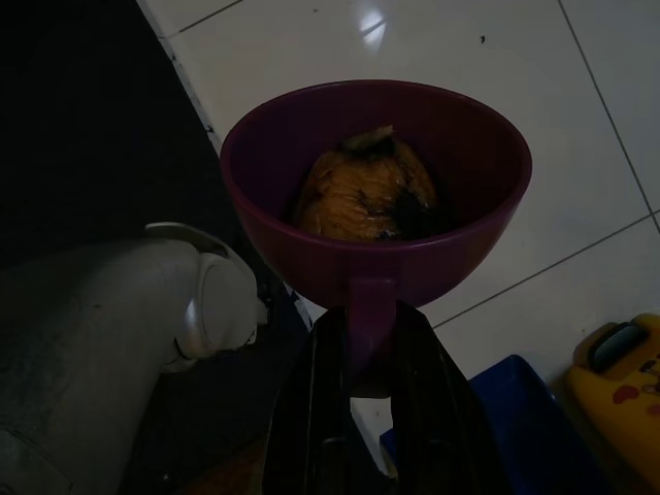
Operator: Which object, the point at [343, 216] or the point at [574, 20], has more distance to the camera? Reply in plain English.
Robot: The farther one is the point at [574, 20].
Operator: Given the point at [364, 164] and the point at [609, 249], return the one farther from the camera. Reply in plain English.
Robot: The point at [609, 249] is farther.
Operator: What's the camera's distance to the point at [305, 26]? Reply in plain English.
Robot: 659 mm from the camera.
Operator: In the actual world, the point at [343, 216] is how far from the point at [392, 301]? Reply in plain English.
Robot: Around 63 mm, point to point.
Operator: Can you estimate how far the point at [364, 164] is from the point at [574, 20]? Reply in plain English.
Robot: About 752 mm apart.
